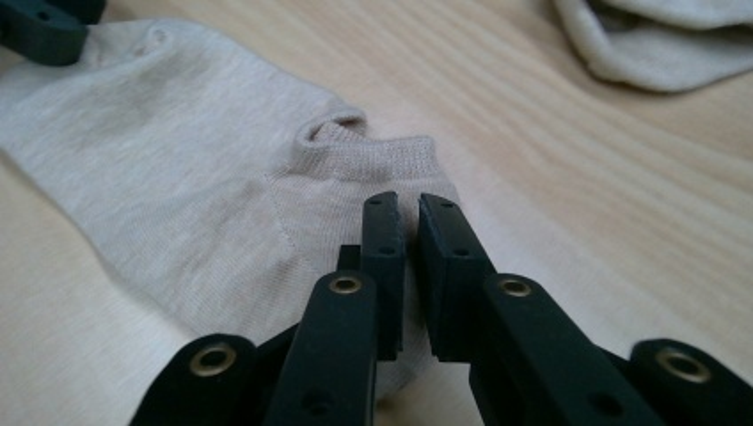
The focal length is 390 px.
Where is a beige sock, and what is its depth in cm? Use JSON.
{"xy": [208, 164], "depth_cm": 11.0}
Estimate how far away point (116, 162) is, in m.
0.111
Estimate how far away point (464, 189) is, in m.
0.125
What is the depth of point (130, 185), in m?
0.106
